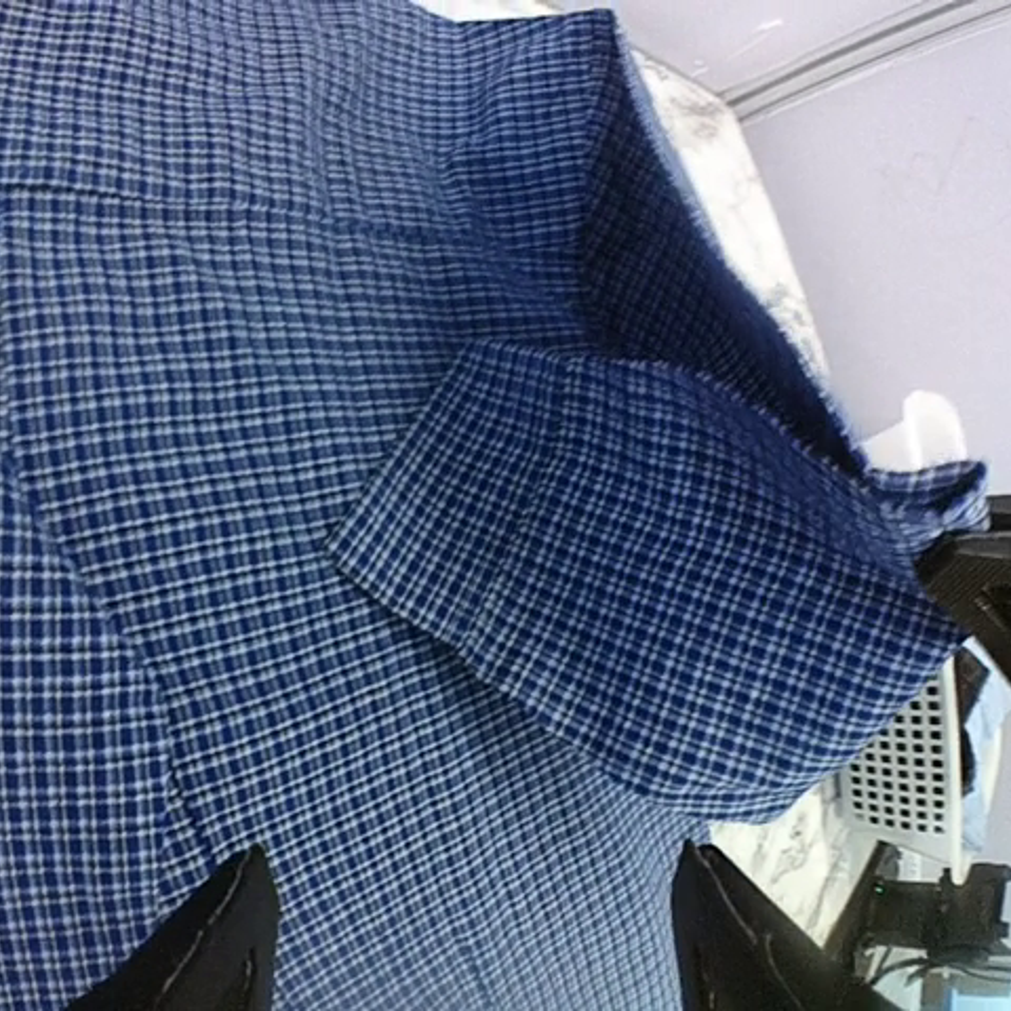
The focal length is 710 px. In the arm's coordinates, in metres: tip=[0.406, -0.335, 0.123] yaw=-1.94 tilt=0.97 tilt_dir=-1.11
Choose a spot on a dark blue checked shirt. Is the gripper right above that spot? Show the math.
Dark blue checked shirt: at (308, 464)
Spot straight below the gripper: (191, 791)
Gap right in the image ≈ 0.036 m
Gap up in the image ≈ 0.096 m
Image right, in the arm's axes = (cos(yaw), sin(yaw)) = (cos(-1.94), sin(-1.94)) = (-0.361, -0.933)
Image up, in the arm's axes = (-sin(yaw), cos(yaw)) = (0.933, -0.361)
Move = gap right × image right + gap up × image up = 0.036 × (-0.361, -0.933) + 0.096 × (0.933, -0.361) = (0.077, -0.068) m
Target = tip + move = (0.406, -0.335) + (0.077, -0.068) = (0.483, -0.403) m
Length of the move = √(0.077² + (-0.068)²) = 0.103 m
Lined up (within 0.02 m)? 0.103 ≥ 0.02, so no
